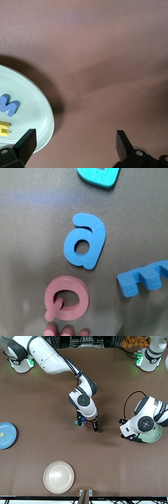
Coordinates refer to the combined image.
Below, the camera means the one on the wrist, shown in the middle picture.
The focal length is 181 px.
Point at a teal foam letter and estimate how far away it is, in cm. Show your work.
Position in the image: (98, 172)
Endpoints: (80, 175), (117, 175)
Span in the image = 117 - 80 = 37 px
Actual span ≈ 2.1 cm
Depth = focal length · actual span / span in the image = 181 · 2.1 / 37 = 10.3 cm
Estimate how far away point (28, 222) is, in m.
0.12
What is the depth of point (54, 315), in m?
0.13
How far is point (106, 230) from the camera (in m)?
0.12
